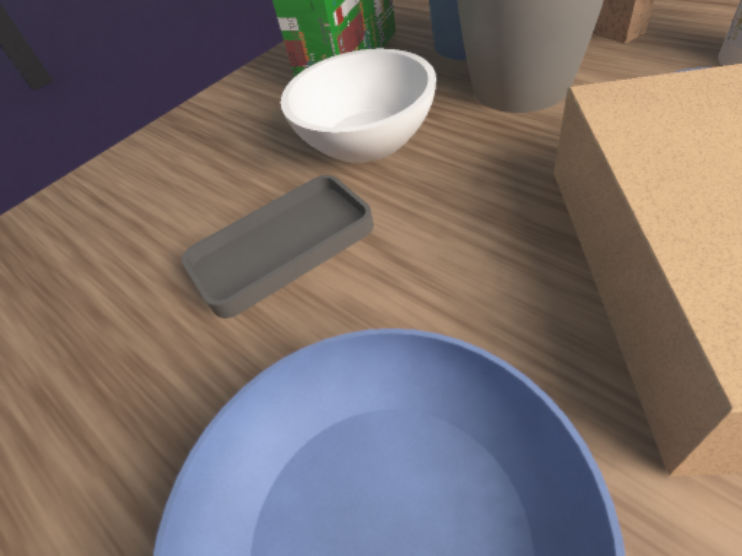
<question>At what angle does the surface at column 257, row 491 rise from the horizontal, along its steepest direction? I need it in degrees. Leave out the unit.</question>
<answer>33</answer>
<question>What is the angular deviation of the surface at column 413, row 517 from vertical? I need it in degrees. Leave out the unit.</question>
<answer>90</answer>
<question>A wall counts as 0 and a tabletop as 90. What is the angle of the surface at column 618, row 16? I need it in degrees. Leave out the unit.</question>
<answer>0</answer>
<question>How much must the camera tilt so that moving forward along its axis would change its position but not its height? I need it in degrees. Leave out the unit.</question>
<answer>49</answer>
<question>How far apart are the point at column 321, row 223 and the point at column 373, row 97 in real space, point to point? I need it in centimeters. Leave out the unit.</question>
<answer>12</answer>
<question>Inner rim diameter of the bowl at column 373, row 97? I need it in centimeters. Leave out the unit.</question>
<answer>9</answer>
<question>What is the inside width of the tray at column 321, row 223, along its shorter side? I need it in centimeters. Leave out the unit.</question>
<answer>5</answer>
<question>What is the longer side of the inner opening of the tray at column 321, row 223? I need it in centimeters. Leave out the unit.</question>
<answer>10</answer>
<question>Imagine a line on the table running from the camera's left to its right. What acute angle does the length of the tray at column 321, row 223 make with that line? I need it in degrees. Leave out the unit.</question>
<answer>35</answer>
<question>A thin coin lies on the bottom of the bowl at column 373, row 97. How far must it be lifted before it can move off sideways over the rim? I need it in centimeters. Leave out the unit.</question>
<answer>3</answer>
